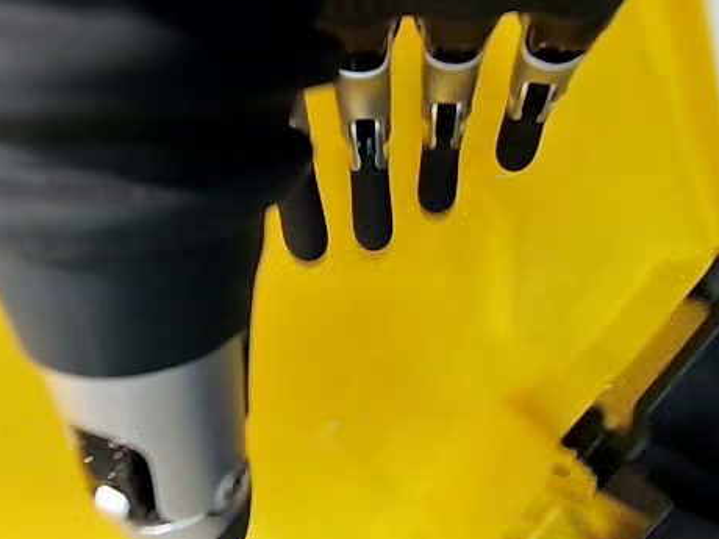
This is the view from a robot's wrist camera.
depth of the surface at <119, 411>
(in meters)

0.064 m

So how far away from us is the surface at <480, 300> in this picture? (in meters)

0.255 m

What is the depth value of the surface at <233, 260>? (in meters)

0.062 m

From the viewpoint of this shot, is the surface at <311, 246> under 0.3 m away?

yes

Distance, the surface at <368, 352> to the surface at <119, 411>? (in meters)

0.174 m

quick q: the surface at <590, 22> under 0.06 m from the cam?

no

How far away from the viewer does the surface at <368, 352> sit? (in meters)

0.233 m

